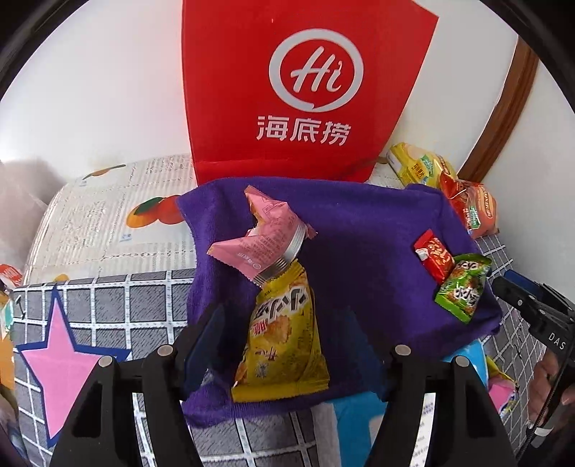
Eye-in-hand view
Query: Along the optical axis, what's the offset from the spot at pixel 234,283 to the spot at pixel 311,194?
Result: 0.064 m
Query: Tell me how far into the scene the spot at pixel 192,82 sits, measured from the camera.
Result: 0.131 m
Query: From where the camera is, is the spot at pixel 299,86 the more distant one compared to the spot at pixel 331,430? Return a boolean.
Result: true
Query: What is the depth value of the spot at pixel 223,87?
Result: 0.142 m
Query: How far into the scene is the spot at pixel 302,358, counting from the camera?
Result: 0.119 m
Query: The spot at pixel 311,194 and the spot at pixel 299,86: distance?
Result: 0.116 m
